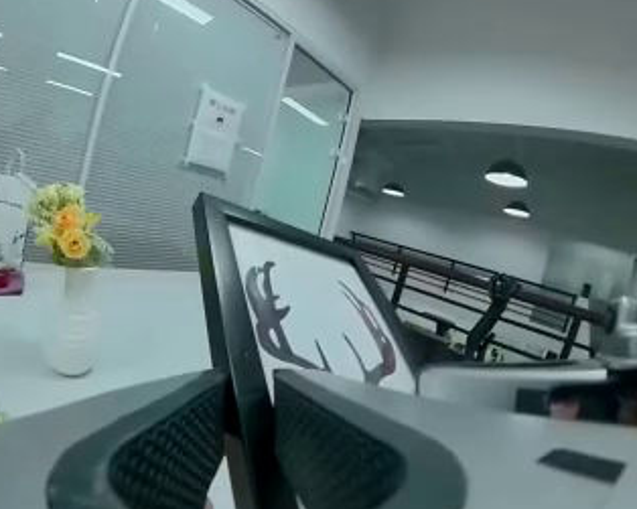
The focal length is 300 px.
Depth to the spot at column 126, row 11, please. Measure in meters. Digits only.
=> 1.039
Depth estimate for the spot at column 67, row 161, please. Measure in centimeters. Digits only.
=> 106.5
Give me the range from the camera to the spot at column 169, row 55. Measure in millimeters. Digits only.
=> 1306
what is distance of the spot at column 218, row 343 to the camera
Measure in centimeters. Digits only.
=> 11.4
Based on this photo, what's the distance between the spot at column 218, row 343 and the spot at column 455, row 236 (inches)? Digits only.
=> 251.8
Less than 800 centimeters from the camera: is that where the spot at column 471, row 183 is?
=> yes
